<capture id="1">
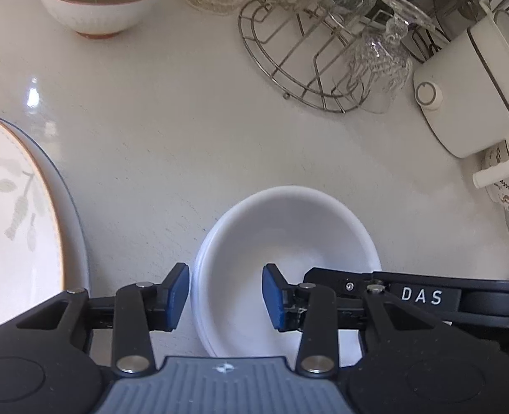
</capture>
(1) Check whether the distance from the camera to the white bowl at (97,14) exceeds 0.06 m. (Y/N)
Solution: Y
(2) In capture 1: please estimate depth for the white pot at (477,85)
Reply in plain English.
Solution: I'd say 0.304 m.
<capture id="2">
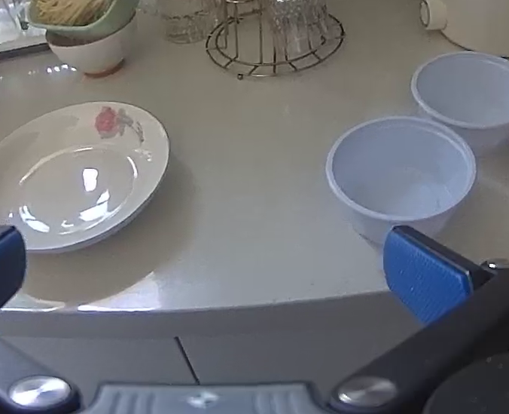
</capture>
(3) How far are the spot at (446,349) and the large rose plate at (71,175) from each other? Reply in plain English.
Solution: Estimated: 0.494 m.
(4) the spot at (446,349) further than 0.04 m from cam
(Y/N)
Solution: Y
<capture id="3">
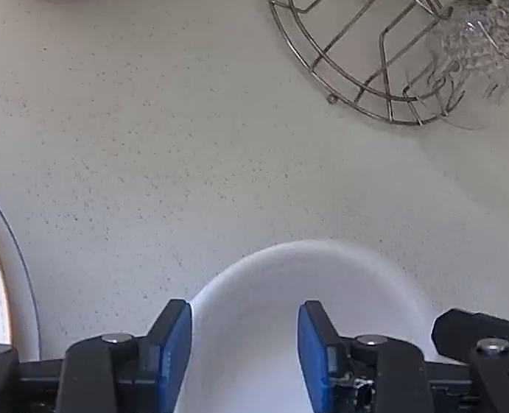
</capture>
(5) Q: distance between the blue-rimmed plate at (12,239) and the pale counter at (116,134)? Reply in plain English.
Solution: It comes to 0.092 m.
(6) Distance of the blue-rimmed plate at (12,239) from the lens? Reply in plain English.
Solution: It's roughly 0.196 m from the lens.
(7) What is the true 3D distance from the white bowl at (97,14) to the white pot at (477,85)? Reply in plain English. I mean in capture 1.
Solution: 0.420 m or so.
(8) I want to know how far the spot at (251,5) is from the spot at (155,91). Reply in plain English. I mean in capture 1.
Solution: ~0.169 m
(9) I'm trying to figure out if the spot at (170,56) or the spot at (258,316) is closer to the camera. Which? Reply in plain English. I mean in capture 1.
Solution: The spot at (258,316) is closest.
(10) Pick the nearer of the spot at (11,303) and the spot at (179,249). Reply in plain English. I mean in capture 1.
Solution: The spot at (11,303) is the nearer one.
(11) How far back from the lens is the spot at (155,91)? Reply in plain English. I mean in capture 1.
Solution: 0.223 m, roughly.
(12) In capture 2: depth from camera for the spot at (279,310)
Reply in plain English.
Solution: The depth is 0.406 m.
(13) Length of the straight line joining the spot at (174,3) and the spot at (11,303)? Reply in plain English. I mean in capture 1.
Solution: 0.296 m
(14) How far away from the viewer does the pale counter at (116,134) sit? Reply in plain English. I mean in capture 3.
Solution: Somewhere near 0.270 m.
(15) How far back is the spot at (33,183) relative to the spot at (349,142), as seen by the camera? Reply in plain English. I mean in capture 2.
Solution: It's 0.070 m deeper.
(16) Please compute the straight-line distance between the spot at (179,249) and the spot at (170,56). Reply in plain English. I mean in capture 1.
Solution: Just about 0.162 m.
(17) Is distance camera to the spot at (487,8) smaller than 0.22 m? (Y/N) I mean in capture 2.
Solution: N
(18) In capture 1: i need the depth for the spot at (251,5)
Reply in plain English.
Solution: The depth is 0.296 m.
